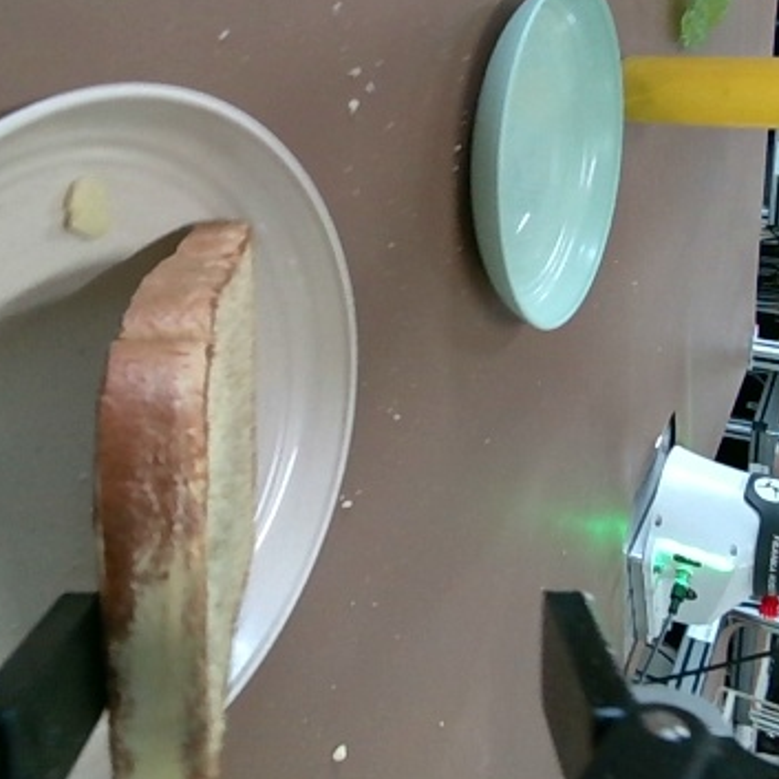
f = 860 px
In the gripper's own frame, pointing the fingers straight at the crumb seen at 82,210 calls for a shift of 6.9 cm to the left and 7.9 cm up.
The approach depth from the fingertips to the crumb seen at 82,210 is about 7.1 cm.
